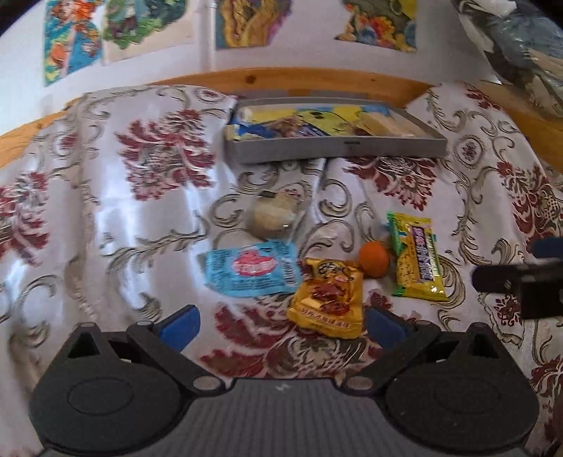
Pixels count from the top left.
If this photo were placed immediately to the right of another photo, would the small orange at <372, 256> be closer to the join than to this photo's outer edge? Answer in JSON.

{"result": "no"}

To carry something from the small orange at <372, 256> over to the light-blue packet at <263, 269>, which direction in the camera image does the arm travel, left or right? Answer in JSON.

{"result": "left"}

Which side of the image, right or left, is farther from the patterned cloth at <114, 200>? Answer in JSON.

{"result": "right"}

